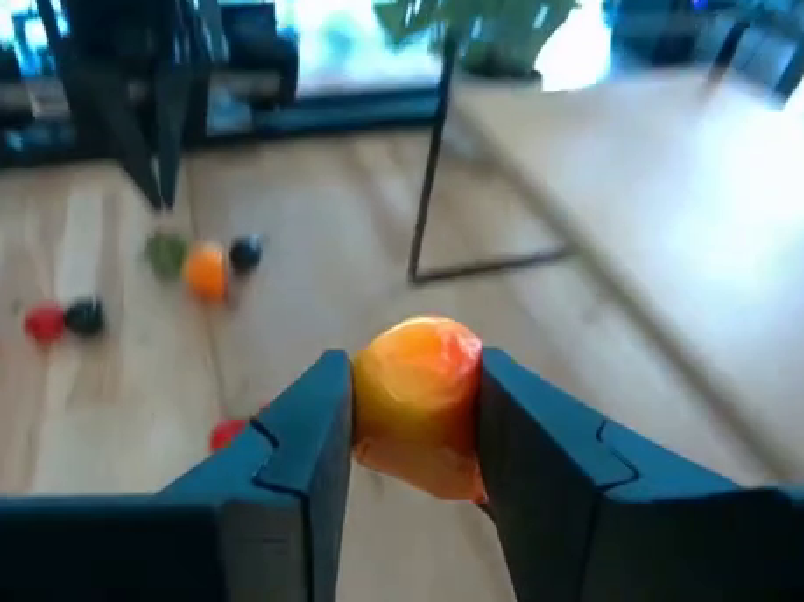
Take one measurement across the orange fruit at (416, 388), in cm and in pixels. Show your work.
Physical span ≈ 3.1 cm
Edge pixels: (415, 317), (419, 489)
Span in the image = sqrt((419 - 415)^2 + (489 - 317)^2) = 172 px
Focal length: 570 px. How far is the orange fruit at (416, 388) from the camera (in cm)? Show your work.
Distance = focal length * physical span / span in the image = 570 * 3.1 / 172 = 10.3 cm
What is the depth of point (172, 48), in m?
0.32
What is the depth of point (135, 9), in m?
0.30
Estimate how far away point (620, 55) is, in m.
3.12
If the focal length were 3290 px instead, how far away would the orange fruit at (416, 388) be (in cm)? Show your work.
Distance = focal length * physical span / span in the image = 3290 * 3.1 / 172 = 59.3 cm
